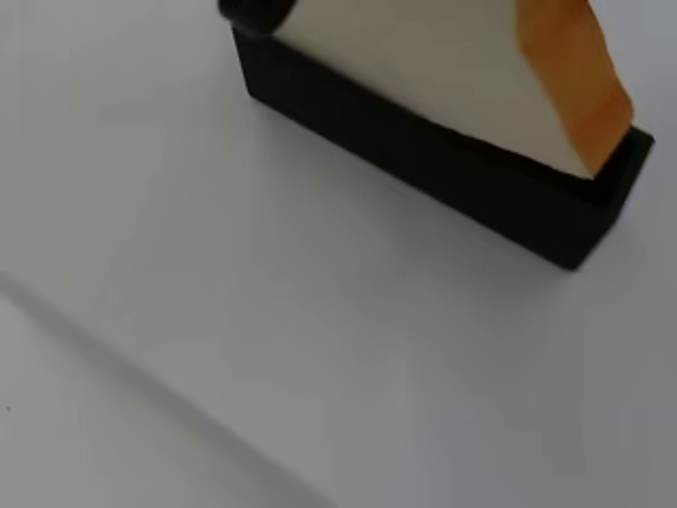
What's the depth of the point at column 597, row 265 in this frame?
1) 9 in
2) 16 in
1
Find the distance between the point at column 523, row 405 and the camera.
1) 24 in
2) 14 in
3) 8 in
3
Depth of the point at column 584, row 316 from the viewer?
1) 13 in
2) 5 in
3) 3 in
4) 8 in
4
